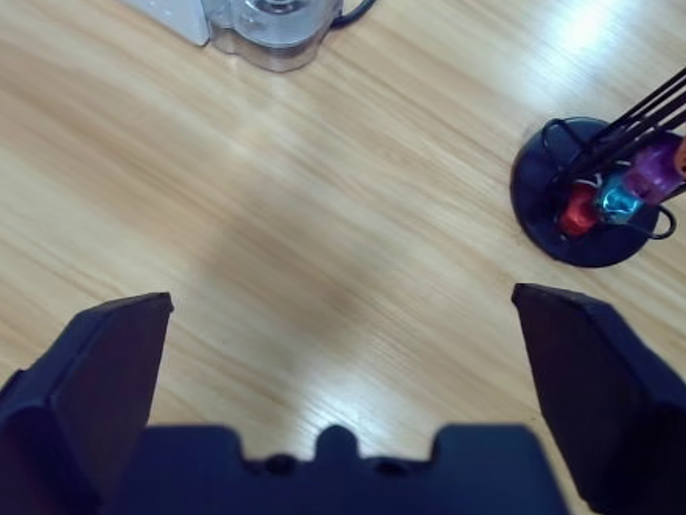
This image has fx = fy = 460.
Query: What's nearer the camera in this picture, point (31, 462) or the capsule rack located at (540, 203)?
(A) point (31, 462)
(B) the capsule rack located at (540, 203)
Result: (A)
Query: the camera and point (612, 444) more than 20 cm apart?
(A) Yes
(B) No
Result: (B)
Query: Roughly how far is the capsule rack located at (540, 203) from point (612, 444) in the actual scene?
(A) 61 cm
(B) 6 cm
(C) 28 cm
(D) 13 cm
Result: (C)
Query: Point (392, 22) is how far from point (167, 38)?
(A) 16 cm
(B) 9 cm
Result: (A)
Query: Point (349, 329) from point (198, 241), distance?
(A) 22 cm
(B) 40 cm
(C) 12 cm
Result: (C)
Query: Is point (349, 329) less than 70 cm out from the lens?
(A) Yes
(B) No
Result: (A)
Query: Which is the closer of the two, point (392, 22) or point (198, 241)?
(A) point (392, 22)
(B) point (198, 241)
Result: (B)
